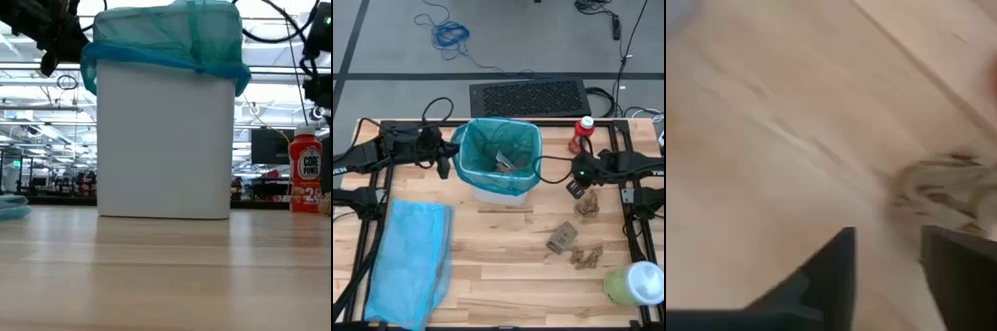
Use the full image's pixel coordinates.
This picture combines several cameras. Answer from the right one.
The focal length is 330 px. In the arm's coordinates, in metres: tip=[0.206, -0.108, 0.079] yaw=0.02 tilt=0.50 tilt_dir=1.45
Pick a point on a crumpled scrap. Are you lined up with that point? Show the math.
Crumpled scrap: at (966, 185)
Where the gripper would land: (863, 232)
Error right in the picture ≈ 0.064 m
Error up in the picture ≈ 0.029 m
Picture right, in the arm's axes = (cos(yaw), sin(yaw)) = (cos(0.02), sin(0.02)) = (1.000, 0.020)
Picture up, in the arm's axes = (-sin(yaw), cos(yaw)) = (-0.020, 1.000)
Move = error right × picture right + error up × picture up = 0.064 × (1.000, 0.020) + 0.029 × (-0.020, 1.000) = (0.063, 0.030) m
New position = tip + move = (0.206, -0.108) + (0.063, 0.030) = (0.269, -0.078) m
Length of the move = √(0.063² + 0.030²) = 0.070 m
Lined up (within 0.02 m)? 0.070 ≥ 0.02, so no
